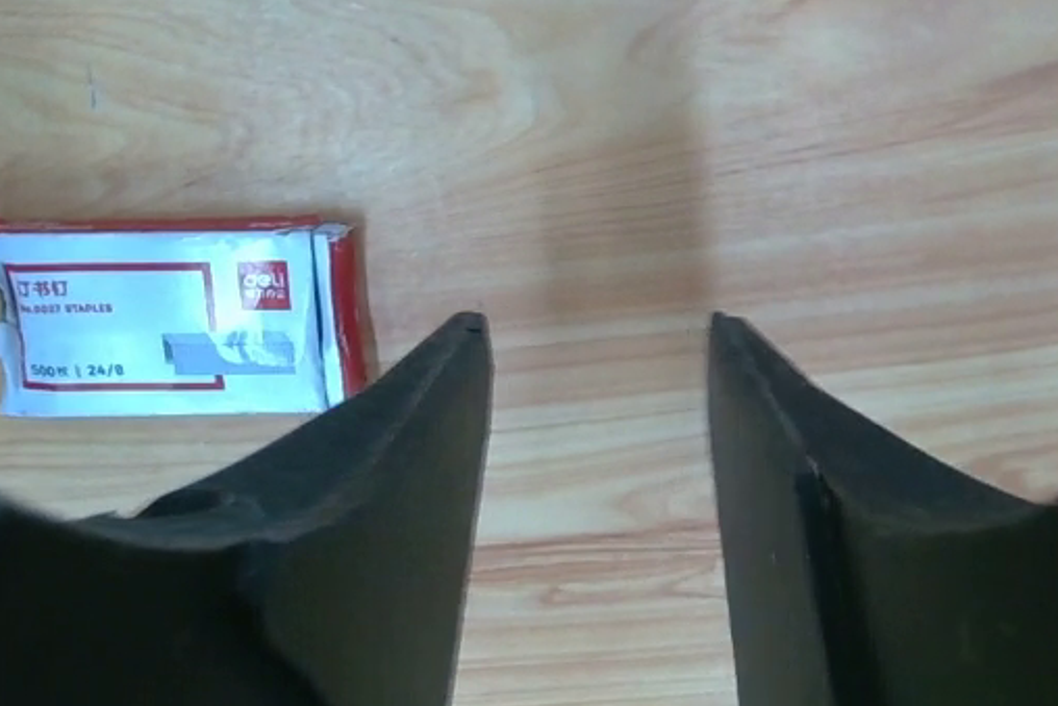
<question>I'm about to grab the white-and-red box at [173, 315]. How wide is it?</question>
<answer>About 4.0 centimetres.</answer>
<question>I'd like the distance from the camera to the white-and-red box at [173, 315].</question>
<answer>About 17.6 centimetres.</answer>
<question>The white-and-red box at [173, 315], length end to end?</question>
<answer>About 7.0 centimetres.</answer>
